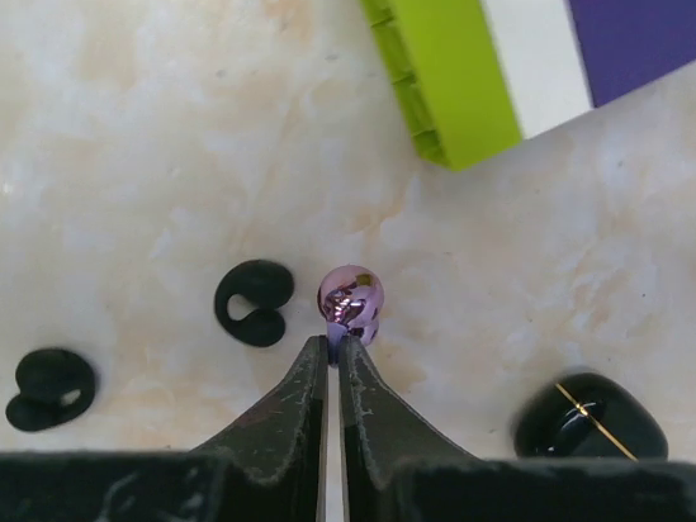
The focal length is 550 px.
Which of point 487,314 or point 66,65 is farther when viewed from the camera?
point 487,314

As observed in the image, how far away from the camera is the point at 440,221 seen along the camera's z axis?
171mm

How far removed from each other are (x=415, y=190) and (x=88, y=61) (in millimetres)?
96

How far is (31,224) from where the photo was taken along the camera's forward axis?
15.2cm

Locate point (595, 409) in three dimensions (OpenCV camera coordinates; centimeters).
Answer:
(8.1, 4.9, 17.8)

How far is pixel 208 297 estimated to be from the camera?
0.17 meters

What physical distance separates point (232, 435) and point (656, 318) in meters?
0.17

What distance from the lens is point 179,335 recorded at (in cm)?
16.8

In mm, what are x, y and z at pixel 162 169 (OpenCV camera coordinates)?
(-52, -26, 154)

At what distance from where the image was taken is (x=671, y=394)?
207 mm

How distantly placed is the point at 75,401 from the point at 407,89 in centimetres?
13.5

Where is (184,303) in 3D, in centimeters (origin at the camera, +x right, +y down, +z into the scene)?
(-4.9, 1.3, 16.5)

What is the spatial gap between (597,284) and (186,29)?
0.15 meters

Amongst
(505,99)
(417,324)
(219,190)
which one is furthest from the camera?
(417,324)

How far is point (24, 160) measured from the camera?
14.7cm

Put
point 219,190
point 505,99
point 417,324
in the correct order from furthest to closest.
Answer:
point 417,324 → point 219,190 → point 505,99

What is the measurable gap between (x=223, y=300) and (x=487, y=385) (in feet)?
0.32

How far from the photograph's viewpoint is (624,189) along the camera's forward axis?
0.18 meters

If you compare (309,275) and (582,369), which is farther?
(582,369)

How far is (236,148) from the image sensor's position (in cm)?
15.5

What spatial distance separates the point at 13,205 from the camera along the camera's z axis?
150 mm

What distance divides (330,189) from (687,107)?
4.61 inches

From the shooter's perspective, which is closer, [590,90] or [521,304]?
[590,90]
